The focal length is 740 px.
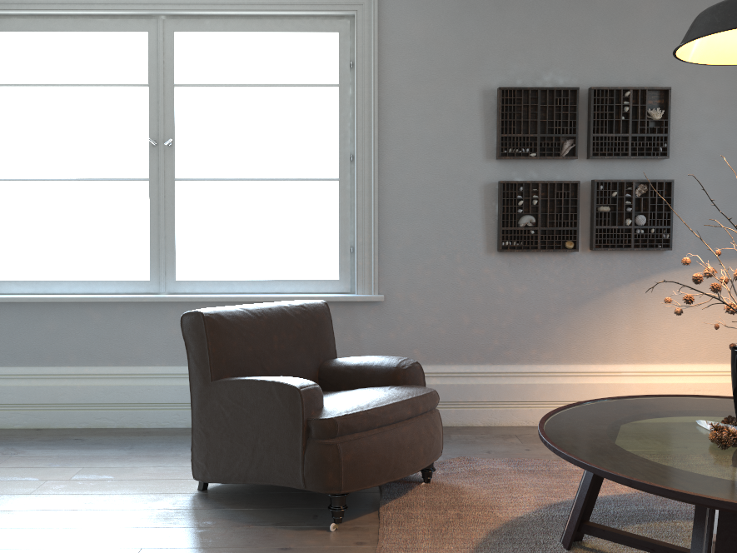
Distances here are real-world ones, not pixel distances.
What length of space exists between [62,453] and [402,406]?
76.3 inches

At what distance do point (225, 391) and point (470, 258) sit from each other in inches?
74.0

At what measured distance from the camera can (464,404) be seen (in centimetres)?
438

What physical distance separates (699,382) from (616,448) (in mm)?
2591

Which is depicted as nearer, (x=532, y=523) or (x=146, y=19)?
(x=532, y=523)

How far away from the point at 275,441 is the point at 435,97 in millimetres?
2369

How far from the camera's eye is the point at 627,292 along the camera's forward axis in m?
4.41

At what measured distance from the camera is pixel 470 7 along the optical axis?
431 centimetres

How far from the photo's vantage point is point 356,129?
14.1 ft

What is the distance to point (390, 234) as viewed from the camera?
4.36 m

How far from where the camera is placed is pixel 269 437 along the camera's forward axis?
113 inches

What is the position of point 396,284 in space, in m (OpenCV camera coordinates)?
(0.17, 0.05, 4.38)

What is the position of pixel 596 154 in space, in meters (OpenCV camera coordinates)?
(1.34, -0.72, 4.35)

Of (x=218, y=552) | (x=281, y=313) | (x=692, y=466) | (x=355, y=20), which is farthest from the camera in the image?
(x=355, y=20)

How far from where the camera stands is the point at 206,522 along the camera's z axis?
2872 millimetres

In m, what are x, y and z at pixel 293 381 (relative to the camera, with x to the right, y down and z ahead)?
(-0.29, 0.40, 2.86)

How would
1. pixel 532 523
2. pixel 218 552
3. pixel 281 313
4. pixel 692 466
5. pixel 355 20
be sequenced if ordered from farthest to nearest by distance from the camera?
pixel 355 20, pixel 281 313, pixel 532 523, pixel 218 552, pixel 692 466

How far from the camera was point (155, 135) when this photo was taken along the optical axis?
4.33 metres

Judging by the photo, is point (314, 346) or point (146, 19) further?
point (146, 19)

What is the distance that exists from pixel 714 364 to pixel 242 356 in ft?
9.47

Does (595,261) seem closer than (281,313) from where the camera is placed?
No

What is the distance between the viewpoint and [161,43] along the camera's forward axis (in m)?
4.30

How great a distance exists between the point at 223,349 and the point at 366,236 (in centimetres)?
144
